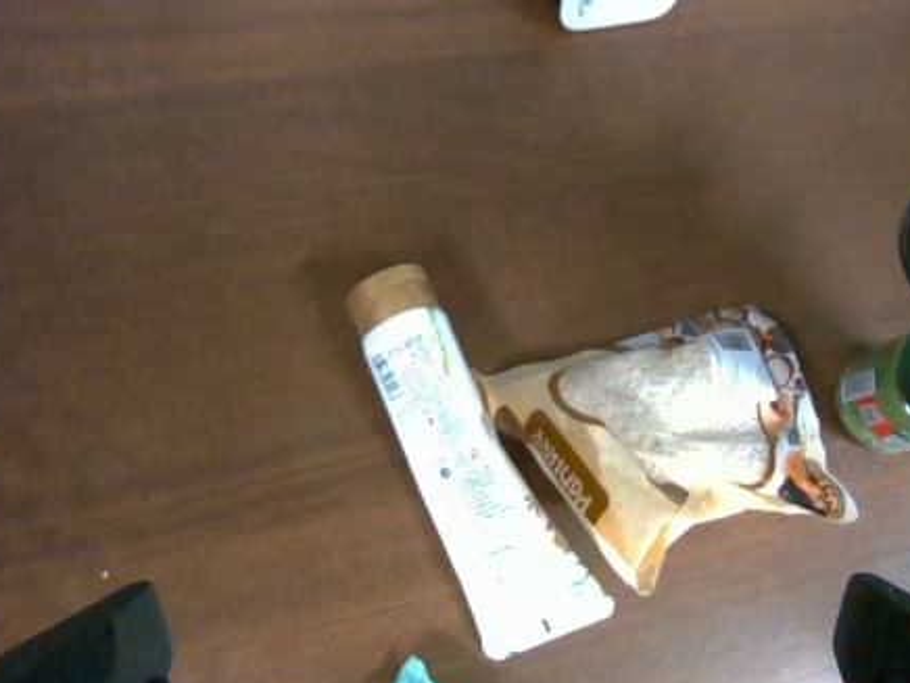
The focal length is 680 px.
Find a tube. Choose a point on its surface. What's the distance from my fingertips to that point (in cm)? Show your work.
Where the fingertips would meet: pixel (500, 617), depth ~ 9.5 cm
Tube: pixel (535, 594), depth ~ 33.6 cm
Forward = object depth - fingertip depth = 33.6 - 9.5 = 24.1 cm
Right of the fingertips ~ 1.5 cm
Down from the fingertips ~ 7.4 cm
Total distance = sqrt(forward**2 + right**2 + down**2) = sqrt(24.1**2 + 1.5**2 + 7.4**2) = 25.3 cm
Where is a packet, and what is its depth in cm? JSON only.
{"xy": [664, 420], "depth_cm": 38.6}
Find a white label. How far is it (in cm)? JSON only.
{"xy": [860, 385], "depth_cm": 40.5}
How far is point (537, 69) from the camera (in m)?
0.462
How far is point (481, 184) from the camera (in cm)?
43.6
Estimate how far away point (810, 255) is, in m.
0.459
